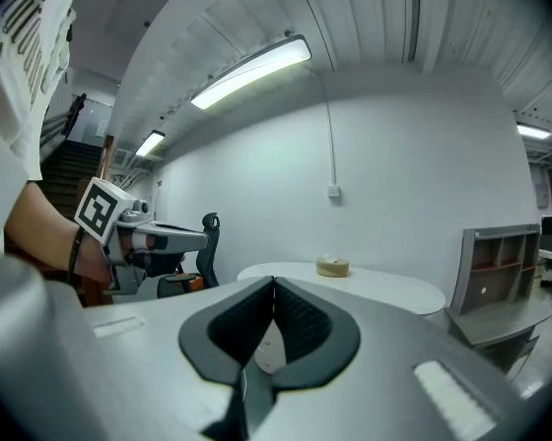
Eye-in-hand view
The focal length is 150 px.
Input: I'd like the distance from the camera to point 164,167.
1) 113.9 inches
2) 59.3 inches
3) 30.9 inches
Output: 1
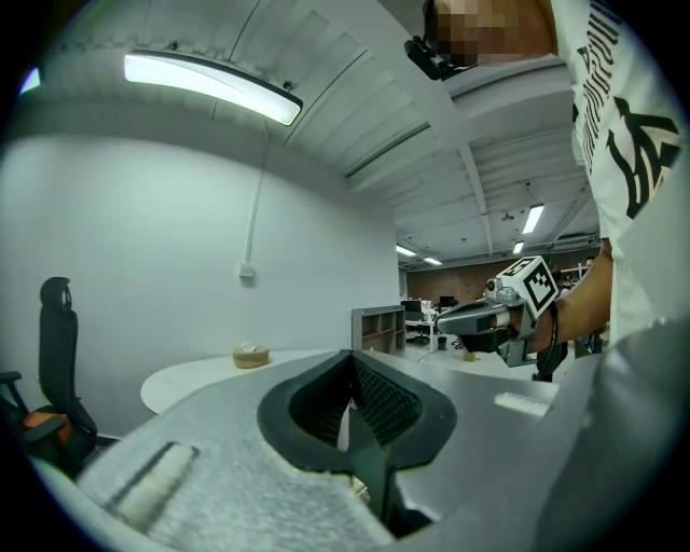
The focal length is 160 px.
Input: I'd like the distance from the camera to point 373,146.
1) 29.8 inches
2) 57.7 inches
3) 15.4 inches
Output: 2
